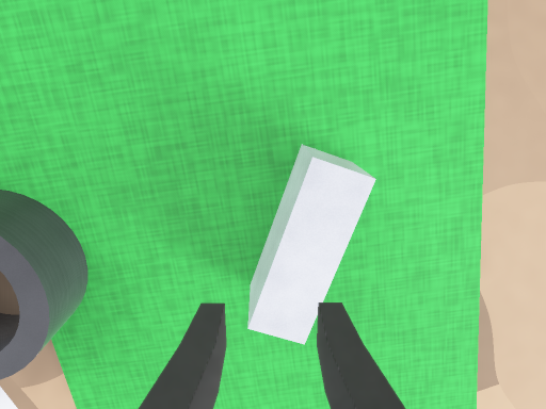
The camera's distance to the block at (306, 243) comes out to 19.5 centimeters.
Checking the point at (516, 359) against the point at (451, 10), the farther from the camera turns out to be the point at (516, 359).
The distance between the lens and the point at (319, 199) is 18.8 centimeters.
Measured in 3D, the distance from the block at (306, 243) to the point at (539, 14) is 19.3 centimeters.
